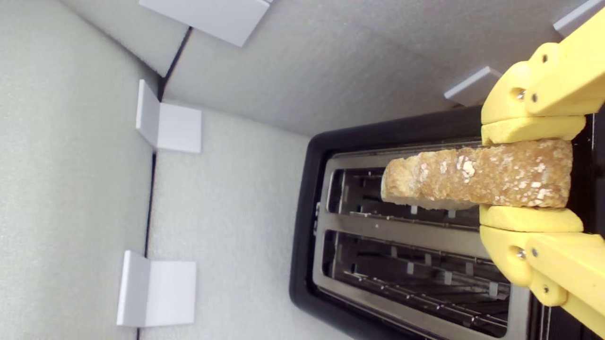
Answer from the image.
Q1. The black toaster at <307, 226> — depth? Reply in plain English.
A1. Maybe 45.4 cm.

Q2. The silver top plate at <406, 231> — depth? Reply in plain English.
A2. Maybe 32.3 cm.

Q3. Pixel <153, 135> — depth? Reply in plain English.
A3. Maybe 48.5 cm.

Q4. Pixel <86, 266> — depth? Reply in plain English.
A4. Maybe 32.0 cm.

Q5. Pixel <348, 37> — depth? Reply in plain English.
A5. Maybe 44.0 cm.

Q6. Pixel <140, 276> — depth? Reply in plain English.
A6. Maybe 39.2 cm.

Q7. depth from camera for pixel <311, 296>
Reply in plain English.
A7. I'd estimate 42.1 cm.

Q8. Need depth of pixel <242, 298> from the camera. Reply in plain English.
A8. Estimated at 47.1 cm.

